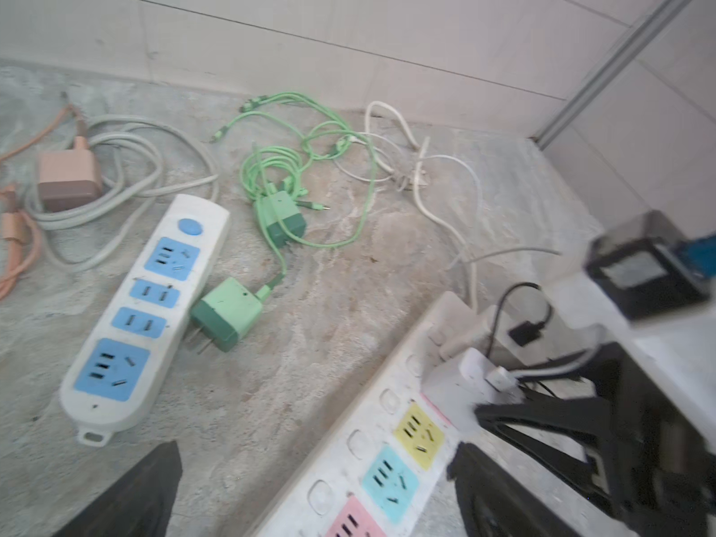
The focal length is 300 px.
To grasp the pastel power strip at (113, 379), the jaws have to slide left.
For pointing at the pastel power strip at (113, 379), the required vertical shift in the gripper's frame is down.
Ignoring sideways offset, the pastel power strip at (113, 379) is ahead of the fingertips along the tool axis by 8 cm.
